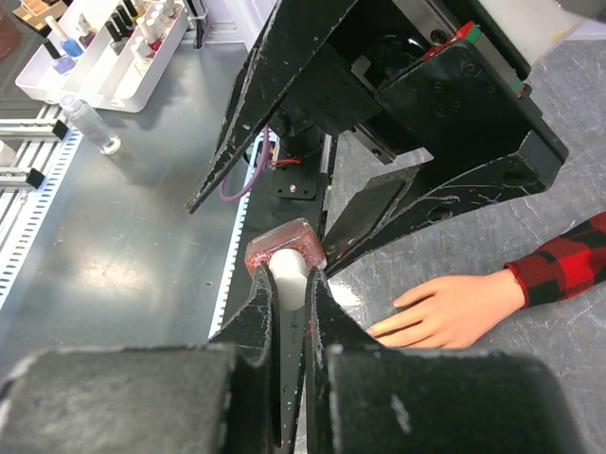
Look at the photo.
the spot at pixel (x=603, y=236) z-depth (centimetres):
43
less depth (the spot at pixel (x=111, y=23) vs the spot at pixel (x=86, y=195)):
spot at pixel (x=86, y=195)
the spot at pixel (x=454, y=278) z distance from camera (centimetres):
45
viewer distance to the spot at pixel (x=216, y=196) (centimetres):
59
